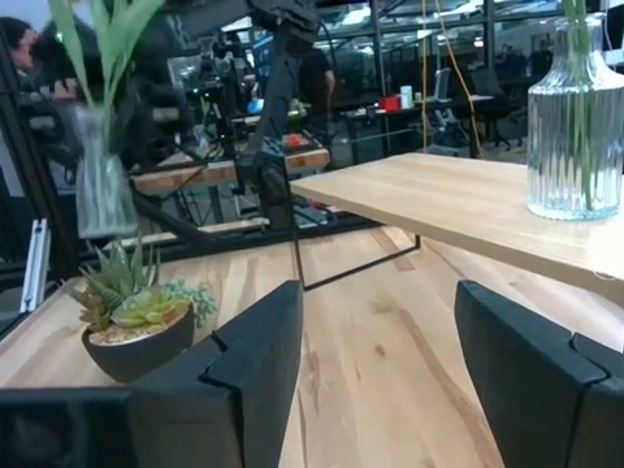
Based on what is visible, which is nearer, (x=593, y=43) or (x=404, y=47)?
(x=593, y=43)

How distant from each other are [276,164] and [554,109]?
0.515 metres

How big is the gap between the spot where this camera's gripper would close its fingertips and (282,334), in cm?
3.4

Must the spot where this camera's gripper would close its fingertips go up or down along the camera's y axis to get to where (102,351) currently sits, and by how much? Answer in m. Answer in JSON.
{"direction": "down", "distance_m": 0.088}

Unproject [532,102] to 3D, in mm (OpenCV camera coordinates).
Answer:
(148, -89, 270)

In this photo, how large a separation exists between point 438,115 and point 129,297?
421.2 centimetres

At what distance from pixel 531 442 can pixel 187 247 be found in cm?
72.0

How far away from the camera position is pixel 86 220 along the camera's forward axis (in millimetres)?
479

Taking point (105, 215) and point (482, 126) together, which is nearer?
point (105, 215)

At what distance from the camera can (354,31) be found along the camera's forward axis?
431.7 cm

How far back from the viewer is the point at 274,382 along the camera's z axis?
0.081 m

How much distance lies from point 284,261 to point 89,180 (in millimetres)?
294

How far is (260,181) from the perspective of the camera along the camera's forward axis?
2.363 feet

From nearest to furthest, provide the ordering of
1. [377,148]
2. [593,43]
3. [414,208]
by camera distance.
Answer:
[593,43] < [414,208] < [377,148]

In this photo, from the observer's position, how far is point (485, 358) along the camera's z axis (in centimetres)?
8.5

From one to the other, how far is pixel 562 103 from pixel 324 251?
46.9cm

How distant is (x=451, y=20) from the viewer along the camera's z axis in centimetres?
445.1

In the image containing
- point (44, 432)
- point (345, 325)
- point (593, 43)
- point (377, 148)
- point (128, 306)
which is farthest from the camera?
point (377, 148)

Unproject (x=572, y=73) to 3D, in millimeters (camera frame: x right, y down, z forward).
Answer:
(161, -100, 246)

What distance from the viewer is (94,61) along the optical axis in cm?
49.3

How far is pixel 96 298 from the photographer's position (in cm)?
41.9

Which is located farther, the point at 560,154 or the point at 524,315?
the point at 560,154

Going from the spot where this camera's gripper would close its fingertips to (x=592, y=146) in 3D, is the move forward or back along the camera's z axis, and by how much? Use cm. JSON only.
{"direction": "forward", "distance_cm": 13.9}

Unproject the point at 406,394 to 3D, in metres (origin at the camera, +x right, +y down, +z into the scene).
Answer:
(0.079, 0.135, 0.350)

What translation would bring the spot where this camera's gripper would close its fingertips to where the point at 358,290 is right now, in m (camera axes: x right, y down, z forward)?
(0.040, 0.054, 0.430)

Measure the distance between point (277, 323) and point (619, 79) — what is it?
0.277 m

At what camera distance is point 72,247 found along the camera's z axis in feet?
2.387
